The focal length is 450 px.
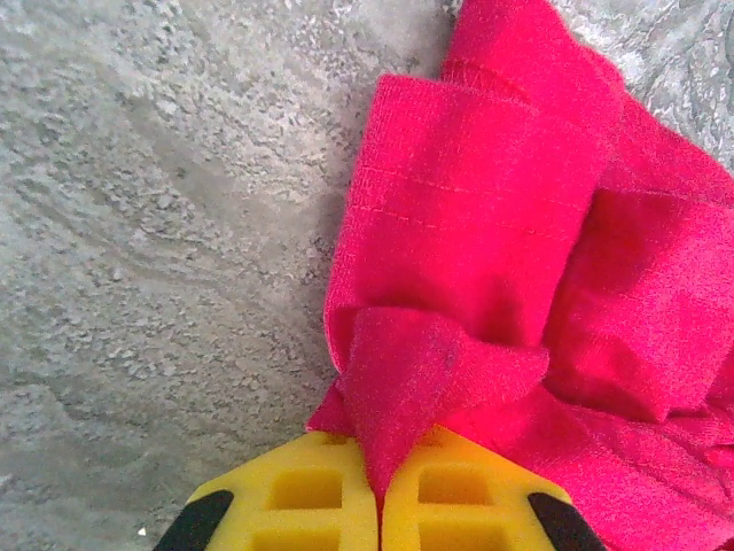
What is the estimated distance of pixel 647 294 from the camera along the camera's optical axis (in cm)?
8.9

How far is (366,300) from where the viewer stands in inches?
3.18

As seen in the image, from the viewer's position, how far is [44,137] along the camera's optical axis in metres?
0.062

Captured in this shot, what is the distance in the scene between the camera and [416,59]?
0.279 ft

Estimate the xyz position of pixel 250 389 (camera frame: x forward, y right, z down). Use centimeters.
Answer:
(8.3, -2.3, 2.1)

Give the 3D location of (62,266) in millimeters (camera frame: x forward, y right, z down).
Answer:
(66, -46, -1)

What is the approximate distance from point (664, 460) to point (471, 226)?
0.223 feet

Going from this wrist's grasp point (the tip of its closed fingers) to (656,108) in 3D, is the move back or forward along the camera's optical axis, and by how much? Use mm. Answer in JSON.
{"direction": "forward", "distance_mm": 27}

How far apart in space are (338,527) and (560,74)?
3.26 inches

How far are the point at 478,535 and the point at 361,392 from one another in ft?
0.088

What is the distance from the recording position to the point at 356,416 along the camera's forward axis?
74 millimetres

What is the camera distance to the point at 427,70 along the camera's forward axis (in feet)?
0.284

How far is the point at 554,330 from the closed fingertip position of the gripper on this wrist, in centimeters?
4.4

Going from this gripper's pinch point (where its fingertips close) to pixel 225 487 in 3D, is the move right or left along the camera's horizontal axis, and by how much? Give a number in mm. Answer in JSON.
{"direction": "left", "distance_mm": 22}

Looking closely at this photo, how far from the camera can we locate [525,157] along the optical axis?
0.078 meters

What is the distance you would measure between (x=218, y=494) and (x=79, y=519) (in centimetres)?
3.1

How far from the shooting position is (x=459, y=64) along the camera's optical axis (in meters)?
0.080

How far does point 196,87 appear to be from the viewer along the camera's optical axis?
69mm

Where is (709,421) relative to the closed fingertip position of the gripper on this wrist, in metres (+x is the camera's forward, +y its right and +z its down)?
(0.015, 0.081, 0.000)

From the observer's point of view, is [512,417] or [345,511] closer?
[345,511]

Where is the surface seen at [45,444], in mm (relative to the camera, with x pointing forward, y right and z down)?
(69, -51, 26)

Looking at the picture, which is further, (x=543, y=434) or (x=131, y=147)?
(x=543, y=434)

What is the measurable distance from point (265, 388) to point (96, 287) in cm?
3.3
